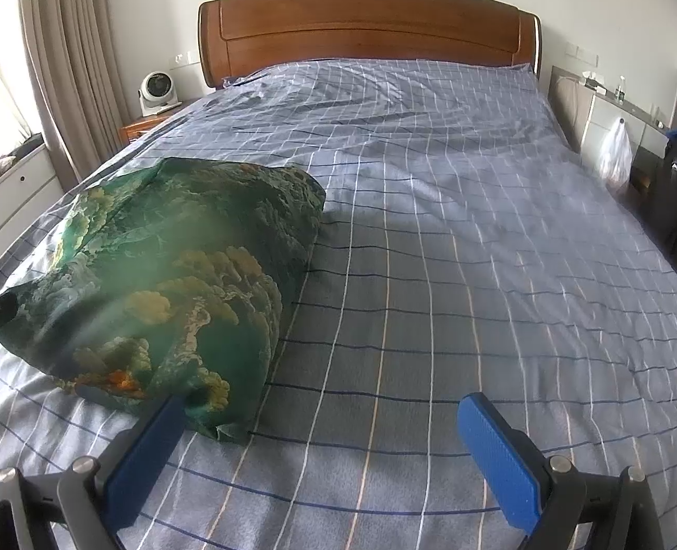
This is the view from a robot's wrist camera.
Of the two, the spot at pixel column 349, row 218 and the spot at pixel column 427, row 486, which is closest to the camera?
the spot at pixel column 427, row 486
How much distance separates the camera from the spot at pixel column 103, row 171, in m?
0.721 m
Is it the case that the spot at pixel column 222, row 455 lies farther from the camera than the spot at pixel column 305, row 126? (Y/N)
N
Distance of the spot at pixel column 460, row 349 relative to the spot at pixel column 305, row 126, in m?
0.719 m
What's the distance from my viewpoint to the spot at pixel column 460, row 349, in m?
0.300 m
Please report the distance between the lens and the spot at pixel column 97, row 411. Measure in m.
0.229 m
